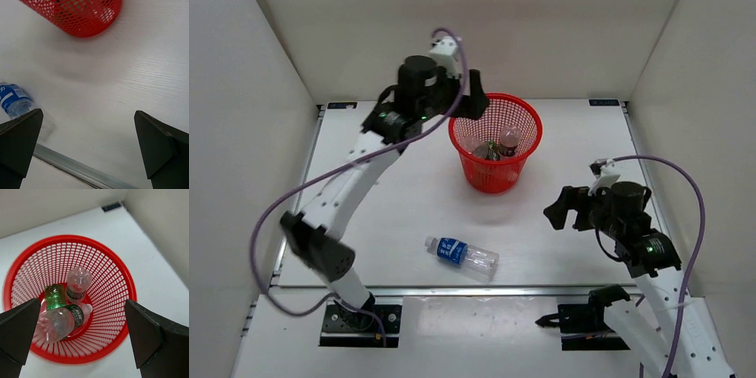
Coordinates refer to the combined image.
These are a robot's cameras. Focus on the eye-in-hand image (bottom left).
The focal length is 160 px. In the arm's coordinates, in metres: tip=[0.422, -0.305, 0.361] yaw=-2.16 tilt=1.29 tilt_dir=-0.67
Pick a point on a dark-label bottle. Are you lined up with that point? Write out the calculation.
Dark-label bottle: pixel (78, 281)
Where the gripper would land if lowered straight down: (54, 334)
Offset right in the image ≈ 0.036 m
Offset up in the image ≈ 0.107 m
Image right, in the arm's axes = (cos(yaw), sin(yaw)) = (cos(-2.16), sin(-2.16)) = (-0.556, -0.831)
Image up, in the arm's axes = (-sin(yaw), cos(yaw)) = (0.831, -0.556)
Move = offset right × image right + offset up × image up = 0.036 × (-0.556, -0.831) + 0.107 × (0.831, -0.556) = (0.069, -0.089) m
New position = tip + move = (0.422, -0.305) + (0.069, -0.089) = (0.491, -0.394) m
Length of the move = √(0.069² + (-0.089)²) = 0.113 m
Lined up (within 0.02 m)? 0.113 ≥ 0.02, so no
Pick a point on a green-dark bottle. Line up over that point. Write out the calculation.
Green-dark bottle: pixel (55, 296)
Where the gripper would land if lowered straight down: (54, 334)
Offset right in the image ≈ -0.010 m
Offset up in the image ≈ 0.096 m
Image right, in the arm's axes = (cos(yaw), sin(yaw)) = (cos(-2.16), sin(-2.16)) = (-0.556, -0.831)
Image up, in the arm's axes = (-sin(yaw), cos(yaw)) = (0.831, -0.556)
Move = offset right × image right + offset up × image up = -0.010 × (-0.556, -0.831) + 0.096 × (0.831, -0.556) = (0.085, -0.045) m
New position = tip + move = (0.422, -0.305) + (0.085, -0.045) = (0.507, -0.350) m
Length of the move = √(0.085² + (-0.045)²) = 0.096 m
Lined up to begin with (within 0.02 m)? 0.096 ≥ 0.02, so no
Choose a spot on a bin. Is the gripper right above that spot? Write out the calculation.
Bin: pixel (112, 283)
Where the gripper would land if lowered straight down: (54, 334)
Offset right in the image ≈ 0.137 m
Offset up in the image ≈ 0.126 m
Image right, in the arm's axes = (cos(yaw), sin(yaw)) = (cos(-2.16), sin(-2.16)) = (-0.556, -0.831)
Image up, in the arm's axes = (-sin(yaw), cos(yaw)) = (0.831, -0.556)
Move = offset right × image right + offset up × image up = 0.137 × (-0.556, -0.831) + 0.126 × (0.831, -0.556) = (0.029, -0.184) m
New position = tip + move = (0.422, -0.305) + (0.029, -0.184) = (0.451, -0.489) m
Length of the move = √(0.029² + (-0.184)²) = 0.186 m
Lined up (within 0.02 m)? 0.186 ≥ 0.02, so no
